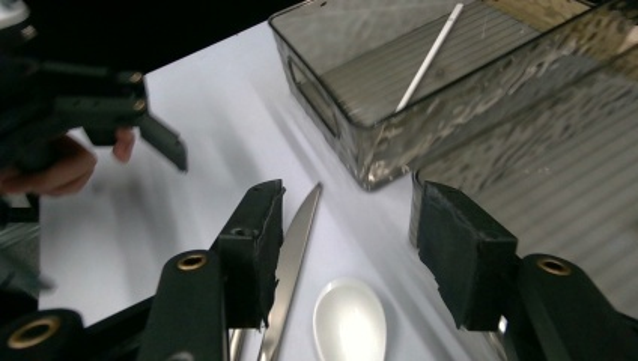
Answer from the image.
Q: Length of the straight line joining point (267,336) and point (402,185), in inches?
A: 5.7
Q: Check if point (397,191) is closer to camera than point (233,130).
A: yes
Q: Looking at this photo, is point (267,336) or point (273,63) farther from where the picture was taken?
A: point (273,63)
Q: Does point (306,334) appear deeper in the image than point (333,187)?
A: no
